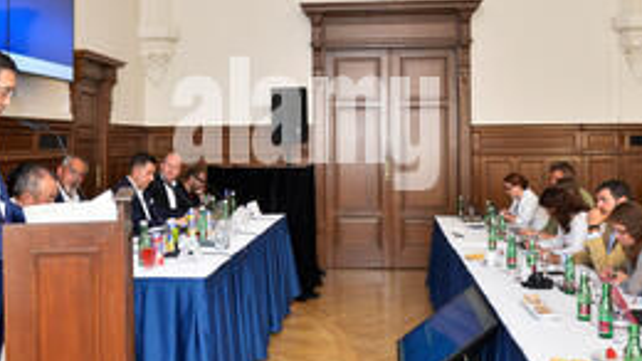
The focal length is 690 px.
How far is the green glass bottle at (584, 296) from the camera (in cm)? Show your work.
Endpoints: (583, 271), (583, 321)
Actual size ≈ 20.8 cm
Size in the image = 321 - 271 = 50 px
Distance = focal length × actual size / size in the image = 690 × 20.8 / 50 = 287.0 cm
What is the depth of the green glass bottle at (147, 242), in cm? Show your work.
Endpoints: (144, 223), (147, 267)
Actual size ≈ 22.0 cm
Size in the image = √((147 - 144)² + (267 - 223)²) = 44 px
Distance = focal length × actual size / size in the image = 690 × 22.0 / 44 = 345.0 cm
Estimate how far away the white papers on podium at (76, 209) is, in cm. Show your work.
Endpoints: (22, 211), (117, 205)
Actual size ≈ 32.9 cm
Size in the image = √((117 - 22)² + (211 - 205)²) = 95 px
Distance = focal length × actual size / size in the image = 690 × 32.9 / 95 = 239.0 cm
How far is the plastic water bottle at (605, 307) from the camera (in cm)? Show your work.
Endpoints: (605, 282), (605, 338)
Actual size ≈ 21.3 cm
Size in the image = 338 - 282 = 56 px
Distance = focal length × actual size / size in the image = 690 × 21.3 / 56 = 262.4 cm
